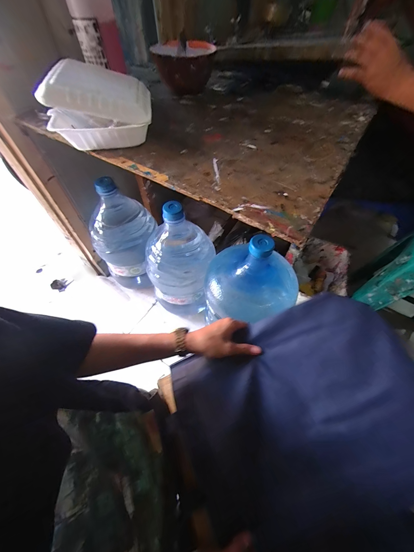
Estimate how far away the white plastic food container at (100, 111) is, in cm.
43.4
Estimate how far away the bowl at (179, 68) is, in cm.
60.7
